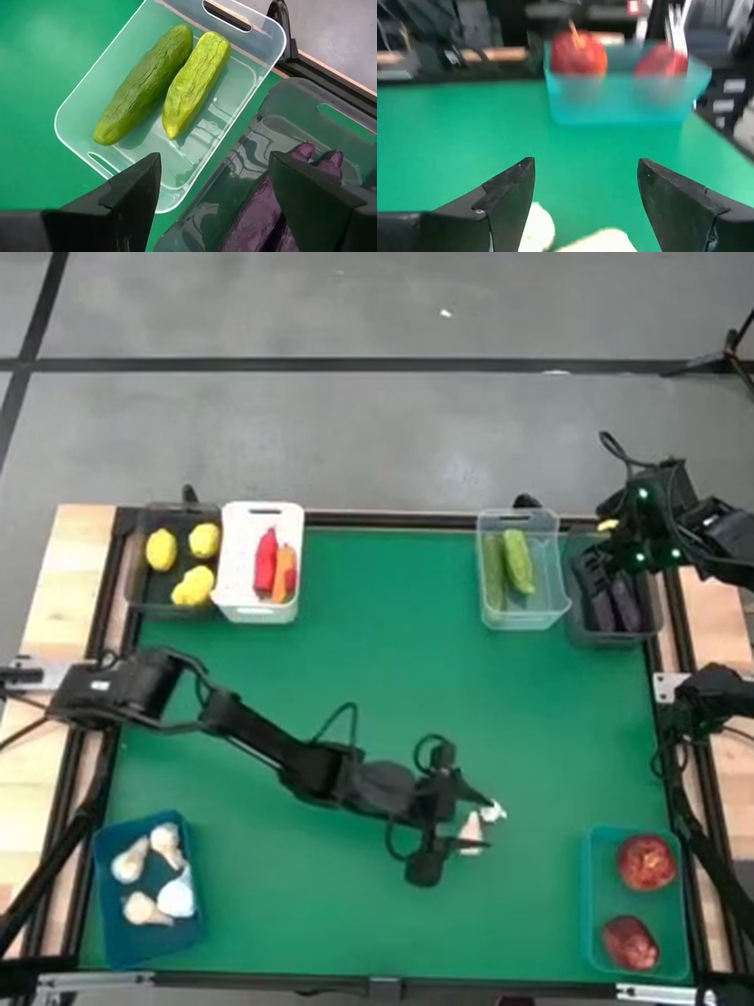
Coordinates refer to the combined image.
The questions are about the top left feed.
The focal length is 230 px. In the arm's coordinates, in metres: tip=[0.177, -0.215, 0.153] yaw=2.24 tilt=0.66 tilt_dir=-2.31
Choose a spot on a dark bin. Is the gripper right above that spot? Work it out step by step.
Dark bin: at (358, 122)
Going straight down, the gripper lands at: (215, 179)
Gap right in the image ≈ 0.114 m
Gap up in the image ≈ 0.040 m
Image right, in the arm's axes = (cos(yaw), sin(yaw)) = (cos(2.24), sin(2.24)) = (-0.620, 0.784)
Image up, in the arm's axes = (-sin(yaw), cos(yaw)) = (-0.784, -0.620)
Move = gap right · image right + gap up · image up = 0.114 · (-0.620, 0.784) + 0.040 · (-0.784, -0.620) = (-0.102, 0.065) m
Goal = tip + move = (0.177, -0.215) + (-0.102, 0.065) = (0.075, -0.150) m
Distance to move = √((-0.102)² + 0.065²) = 0.121 m
Lined up (within 0.02 m)? 0.121 ≥ 0.02, so no
